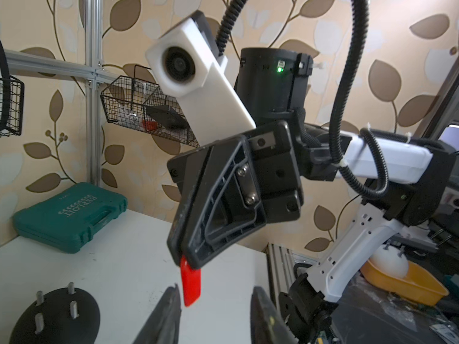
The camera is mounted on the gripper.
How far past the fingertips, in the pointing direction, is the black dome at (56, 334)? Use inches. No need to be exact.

4

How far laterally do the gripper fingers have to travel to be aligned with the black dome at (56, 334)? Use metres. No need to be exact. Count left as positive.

0.23

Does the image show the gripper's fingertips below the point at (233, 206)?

yes

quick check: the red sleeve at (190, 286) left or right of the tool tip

left

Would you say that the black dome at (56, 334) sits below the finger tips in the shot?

yes

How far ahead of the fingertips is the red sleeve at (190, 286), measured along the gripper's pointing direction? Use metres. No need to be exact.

0.01

